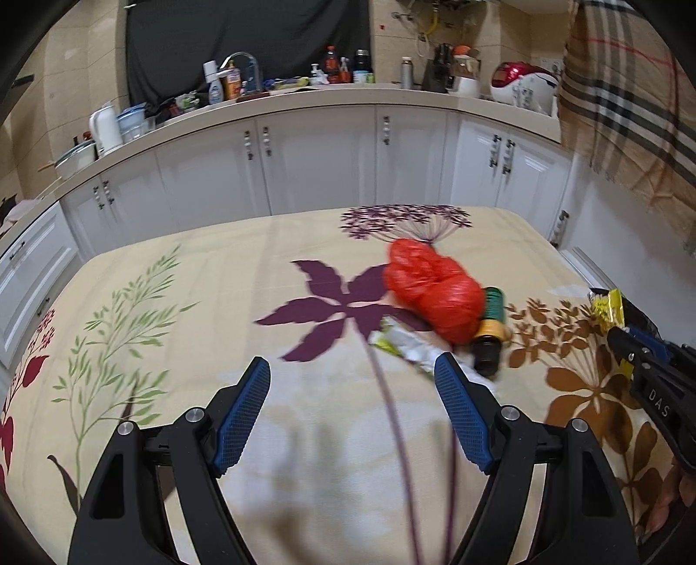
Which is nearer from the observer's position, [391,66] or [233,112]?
[233,112]

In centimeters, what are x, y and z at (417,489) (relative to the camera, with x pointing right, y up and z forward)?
(3.6, -10.8, 11.4)

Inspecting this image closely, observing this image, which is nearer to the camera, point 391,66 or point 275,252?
point 275,252

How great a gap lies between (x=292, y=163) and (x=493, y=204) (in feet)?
2.51

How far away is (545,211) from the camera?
1.922ft

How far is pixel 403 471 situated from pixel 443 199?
3.962 feet

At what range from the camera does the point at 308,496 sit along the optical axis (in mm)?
113

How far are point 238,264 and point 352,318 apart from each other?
14.7 cm

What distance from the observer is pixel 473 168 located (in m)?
0.89

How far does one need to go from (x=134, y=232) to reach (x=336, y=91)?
3.513 ft

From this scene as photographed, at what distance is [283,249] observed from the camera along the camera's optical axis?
285mm

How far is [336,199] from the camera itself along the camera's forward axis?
41.94 inches

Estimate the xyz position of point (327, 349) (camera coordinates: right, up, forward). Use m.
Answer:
(-0.018, -0.041, 0.187)

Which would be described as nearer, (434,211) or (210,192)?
(434,211)

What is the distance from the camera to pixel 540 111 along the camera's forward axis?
0.62 metres

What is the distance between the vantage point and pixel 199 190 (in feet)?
2.97

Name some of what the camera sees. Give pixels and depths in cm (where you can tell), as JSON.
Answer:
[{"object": "cluttered counter", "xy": [283, 94], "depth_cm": 72.5}, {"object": "yellow wrapper", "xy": [609, 307]}, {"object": "crumpled white-green wrapper", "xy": [409, 350], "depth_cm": 17.3}, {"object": "floral tablecloth", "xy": [218, 304], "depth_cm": 22.4}, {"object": "red plastic bag", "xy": [431, 289], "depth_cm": 18.2}]

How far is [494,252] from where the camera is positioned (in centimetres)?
26.8
